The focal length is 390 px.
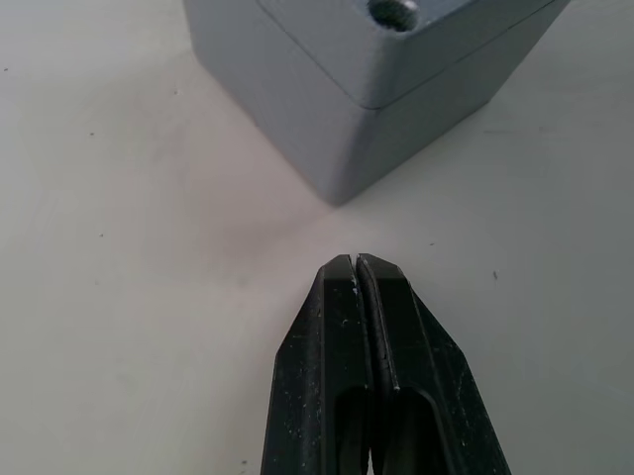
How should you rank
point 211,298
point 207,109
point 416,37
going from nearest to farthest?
1. point 416,37
2. point 211,298
3. point 207,109

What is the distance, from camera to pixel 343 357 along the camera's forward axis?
0.062 metres

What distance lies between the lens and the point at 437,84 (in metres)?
0.084

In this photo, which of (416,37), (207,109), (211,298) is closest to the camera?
(416,37)

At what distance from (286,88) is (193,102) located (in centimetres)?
4.5

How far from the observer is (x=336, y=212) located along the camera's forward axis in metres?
0.108

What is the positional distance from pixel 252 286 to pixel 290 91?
0.048 meters

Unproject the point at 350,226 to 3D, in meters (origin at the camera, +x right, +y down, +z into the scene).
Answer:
(0.009, -0.003, 0.107)

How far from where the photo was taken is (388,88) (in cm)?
7.0

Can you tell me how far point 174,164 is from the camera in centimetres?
11.2

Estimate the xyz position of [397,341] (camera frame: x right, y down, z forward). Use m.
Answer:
(0.013, 0.017, 0.064)

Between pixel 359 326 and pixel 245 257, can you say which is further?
pixel 245 257

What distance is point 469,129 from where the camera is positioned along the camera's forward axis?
12.9 cm

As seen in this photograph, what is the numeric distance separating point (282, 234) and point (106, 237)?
4.8cm

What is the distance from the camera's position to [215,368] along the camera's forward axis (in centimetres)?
9.1

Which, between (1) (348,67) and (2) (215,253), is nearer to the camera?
(1) (348,67)

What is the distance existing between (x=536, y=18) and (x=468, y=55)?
27 mm

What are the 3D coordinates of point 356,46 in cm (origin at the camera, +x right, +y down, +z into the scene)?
(0.6, -3.2, 6.5)

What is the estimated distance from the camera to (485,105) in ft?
0.439

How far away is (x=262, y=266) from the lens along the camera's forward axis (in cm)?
10.3

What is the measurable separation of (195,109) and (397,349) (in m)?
0.096

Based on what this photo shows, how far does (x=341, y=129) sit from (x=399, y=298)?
0.121 ft

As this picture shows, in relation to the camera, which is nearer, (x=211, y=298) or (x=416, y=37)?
(x=416, y=37)
